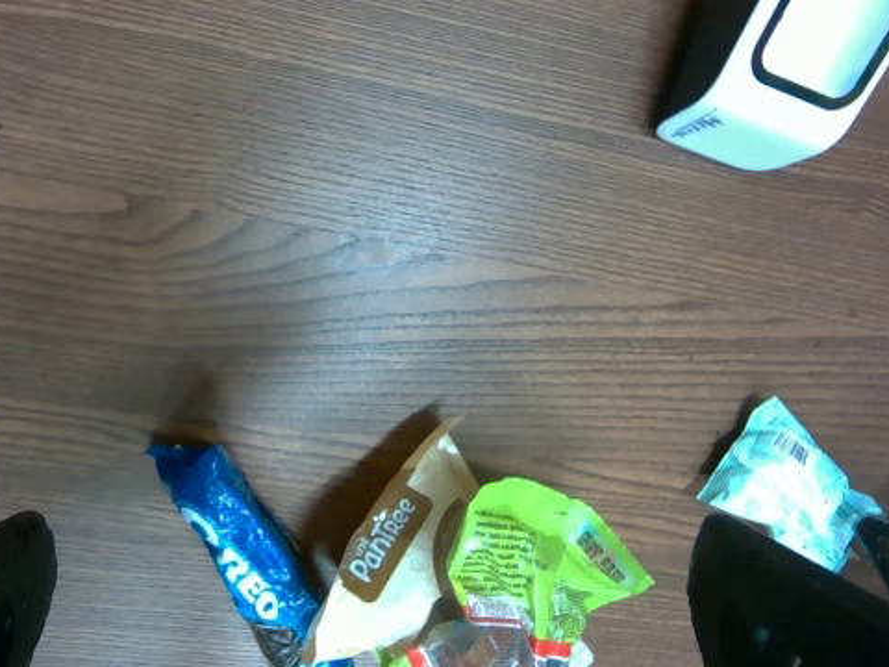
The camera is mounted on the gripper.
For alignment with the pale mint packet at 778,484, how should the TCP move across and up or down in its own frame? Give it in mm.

Right by 281 millimetres / down by 196 millimetres

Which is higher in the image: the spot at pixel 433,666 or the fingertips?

The fingertips

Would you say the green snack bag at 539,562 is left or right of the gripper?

Right

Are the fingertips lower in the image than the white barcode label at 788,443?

Yes

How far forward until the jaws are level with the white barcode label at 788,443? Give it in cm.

26.5 centimetres

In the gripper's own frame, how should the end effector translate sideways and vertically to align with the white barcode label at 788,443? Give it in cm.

Right by 29.2 centimetres / down by 17.4 centimetres

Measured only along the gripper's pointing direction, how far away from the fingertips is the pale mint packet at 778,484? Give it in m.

0.248 metres

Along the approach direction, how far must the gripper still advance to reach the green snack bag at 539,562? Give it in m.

0.156 metres

